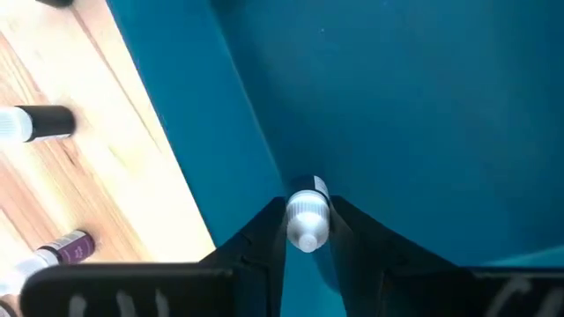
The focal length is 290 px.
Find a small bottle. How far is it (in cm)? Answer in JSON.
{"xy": [30, 122], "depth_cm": 13.8}
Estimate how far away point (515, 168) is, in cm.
13.2
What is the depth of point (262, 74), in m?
0.140
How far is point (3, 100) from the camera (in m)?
0.167
